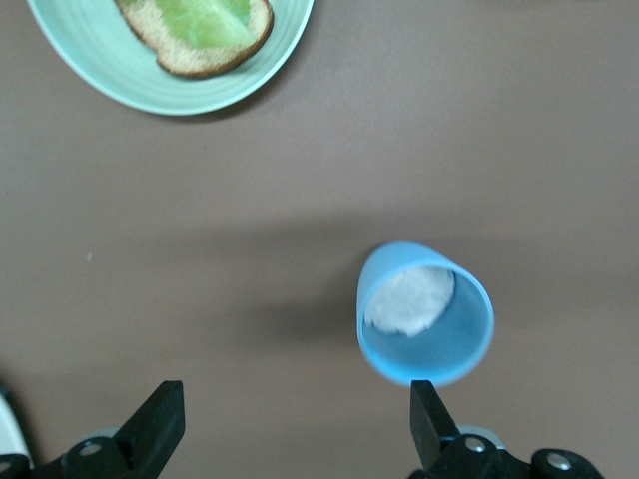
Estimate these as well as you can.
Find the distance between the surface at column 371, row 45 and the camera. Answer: 28.7 centimetres.
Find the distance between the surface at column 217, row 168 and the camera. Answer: 30.9 centimetres.
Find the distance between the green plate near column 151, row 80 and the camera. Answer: 28.6 centimetres.
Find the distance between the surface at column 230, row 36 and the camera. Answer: 23.3 centimetres.
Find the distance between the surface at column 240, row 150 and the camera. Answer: 30.6 centimetres.
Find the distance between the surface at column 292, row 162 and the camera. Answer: 30.7 centimetres.
